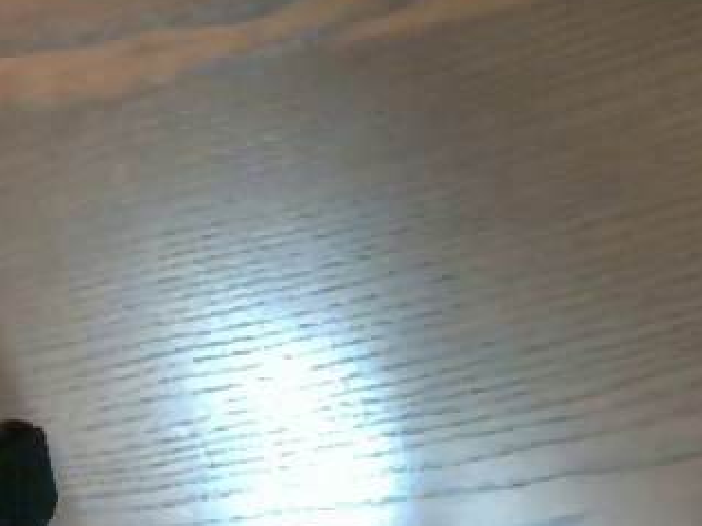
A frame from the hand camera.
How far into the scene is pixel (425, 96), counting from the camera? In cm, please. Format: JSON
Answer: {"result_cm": 21.8}
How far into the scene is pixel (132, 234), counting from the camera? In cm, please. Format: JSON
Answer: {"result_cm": 24.0}
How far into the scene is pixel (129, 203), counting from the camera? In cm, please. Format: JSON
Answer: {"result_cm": 23.6}
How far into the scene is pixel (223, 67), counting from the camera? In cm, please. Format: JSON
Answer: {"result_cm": 22.0}
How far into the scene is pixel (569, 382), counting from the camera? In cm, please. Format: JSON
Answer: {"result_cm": 24.6}
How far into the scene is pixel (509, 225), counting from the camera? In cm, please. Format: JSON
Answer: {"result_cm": 22.9}
